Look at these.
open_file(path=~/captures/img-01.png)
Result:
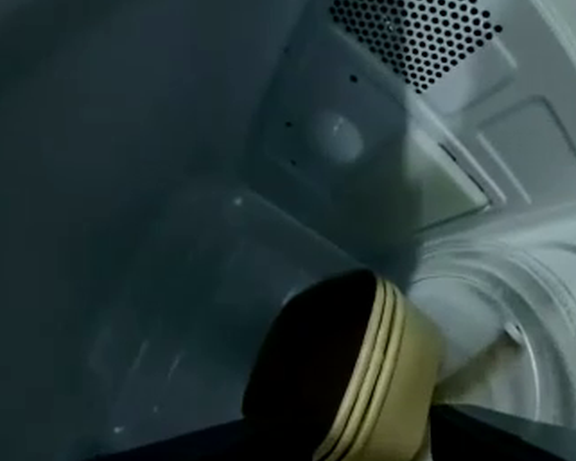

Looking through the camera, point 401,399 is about 109 mm away.
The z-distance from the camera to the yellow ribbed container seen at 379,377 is 109 mm.
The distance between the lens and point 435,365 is 127 mm.
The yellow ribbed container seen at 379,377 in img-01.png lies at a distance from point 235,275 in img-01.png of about 206 mm.
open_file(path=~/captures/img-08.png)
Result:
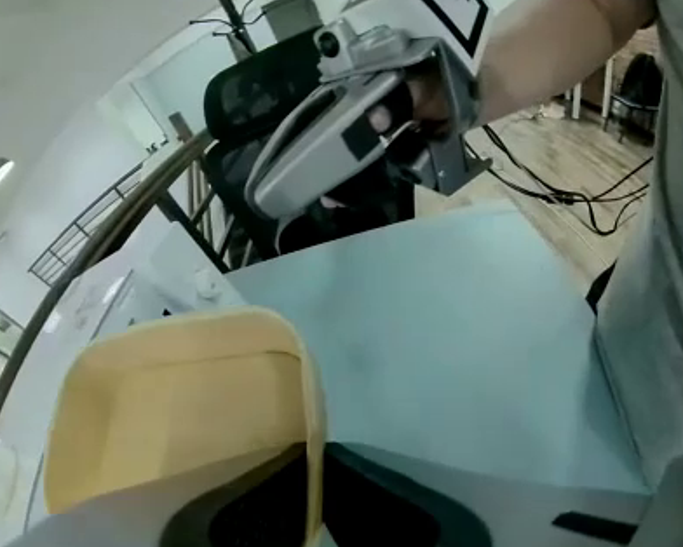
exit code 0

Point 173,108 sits 3519 mm from the camera.
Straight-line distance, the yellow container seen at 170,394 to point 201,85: 5030 mm.
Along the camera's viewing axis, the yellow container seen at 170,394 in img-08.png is 128 mm out.
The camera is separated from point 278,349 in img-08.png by 135 mm.
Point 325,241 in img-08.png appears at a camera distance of 695 mm.
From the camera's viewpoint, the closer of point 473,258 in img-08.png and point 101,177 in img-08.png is point 473,258 in img-08.png.
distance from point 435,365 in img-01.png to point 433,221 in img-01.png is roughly 103 mm
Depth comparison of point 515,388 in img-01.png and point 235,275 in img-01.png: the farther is point 235,275 in img-01.png.
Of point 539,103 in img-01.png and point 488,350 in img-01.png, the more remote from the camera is point 488,350 in img-01.png.
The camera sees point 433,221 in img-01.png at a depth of 178 mm.
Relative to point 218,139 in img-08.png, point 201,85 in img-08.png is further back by 2929 mm.
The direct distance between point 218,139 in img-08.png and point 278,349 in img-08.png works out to 628 mm.
